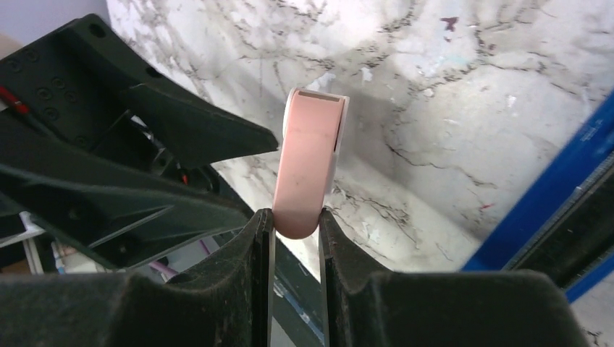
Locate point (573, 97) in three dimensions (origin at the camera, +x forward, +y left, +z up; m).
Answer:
(0.102, -0.087, 0.026)

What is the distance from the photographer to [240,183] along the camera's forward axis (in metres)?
0.31

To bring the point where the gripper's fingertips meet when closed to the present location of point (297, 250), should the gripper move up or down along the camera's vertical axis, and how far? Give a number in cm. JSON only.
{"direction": "down", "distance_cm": 4.6}

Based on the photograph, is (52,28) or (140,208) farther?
(52,28)

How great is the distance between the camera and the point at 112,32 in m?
0.17

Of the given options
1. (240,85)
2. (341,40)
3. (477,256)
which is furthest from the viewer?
(240,85)

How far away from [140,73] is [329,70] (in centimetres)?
10.5

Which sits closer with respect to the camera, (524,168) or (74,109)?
(524,168)

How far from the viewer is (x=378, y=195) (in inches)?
7.14

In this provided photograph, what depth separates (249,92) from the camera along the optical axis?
0.25 metres

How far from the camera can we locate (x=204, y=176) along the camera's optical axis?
351 millimetres

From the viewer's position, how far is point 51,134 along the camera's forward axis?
144 mm

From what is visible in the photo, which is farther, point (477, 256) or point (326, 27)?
point (326, 27)

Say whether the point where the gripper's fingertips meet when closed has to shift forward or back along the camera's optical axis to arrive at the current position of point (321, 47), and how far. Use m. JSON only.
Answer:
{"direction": "forward", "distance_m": 0.028}

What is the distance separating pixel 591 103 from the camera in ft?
0.33

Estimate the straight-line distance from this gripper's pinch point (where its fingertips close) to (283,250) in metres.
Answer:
0.15

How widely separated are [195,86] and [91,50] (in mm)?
162

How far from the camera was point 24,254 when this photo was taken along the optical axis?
6.071 feet

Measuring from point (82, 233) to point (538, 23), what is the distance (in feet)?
0.67

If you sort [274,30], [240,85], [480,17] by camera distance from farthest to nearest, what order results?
[240,85] → [274,30] → [480,17]

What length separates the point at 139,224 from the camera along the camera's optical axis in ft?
0.48

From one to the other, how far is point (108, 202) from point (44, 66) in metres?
0.07

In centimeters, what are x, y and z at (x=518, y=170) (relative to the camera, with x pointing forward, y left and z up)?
(12.2, -8.2, 0.2)

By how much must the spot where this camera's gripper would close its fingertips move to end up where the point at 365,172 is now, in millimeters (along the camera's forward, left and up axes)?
(34, -38, 21)

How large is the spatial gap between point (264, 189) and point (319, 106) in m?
0.16

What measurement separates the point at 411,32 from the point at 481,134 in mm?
53

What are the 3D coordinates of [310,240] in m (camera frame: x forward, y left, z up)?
(0.252, -0.001, -0.052)
